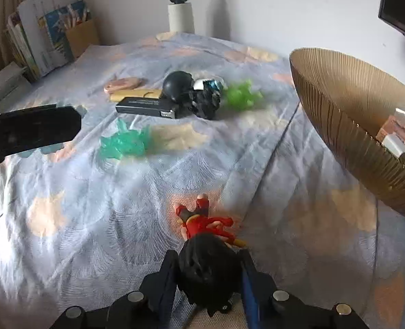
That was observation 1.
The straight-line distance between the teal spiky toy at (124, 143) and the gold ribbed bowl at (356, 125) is 180 mm.
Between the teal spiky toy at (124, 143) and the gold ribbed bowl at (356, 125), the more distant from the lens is the teal spiky toy.
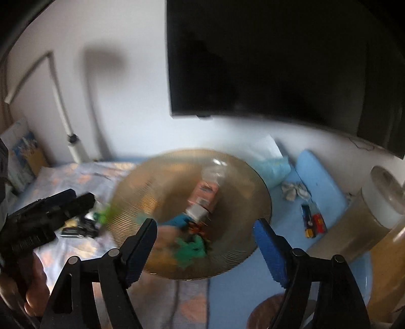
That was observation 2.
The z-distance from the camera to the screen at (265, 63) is 195 mm.
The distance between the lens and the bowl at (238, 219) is 279 mm.
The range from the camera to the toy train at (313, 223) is 272 mm.
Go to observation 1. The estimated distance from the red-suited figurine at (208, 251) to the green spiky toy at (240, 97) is 177 mm.
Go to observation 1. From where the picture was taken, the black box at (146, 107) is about 230 mm away.
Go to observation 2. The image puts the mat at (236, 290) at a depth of 194 mm.
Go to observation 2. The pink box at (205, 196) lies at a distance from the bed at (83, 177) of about 368 mm.
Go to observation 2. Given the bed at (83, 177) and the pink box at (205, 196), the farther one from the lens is the bed.
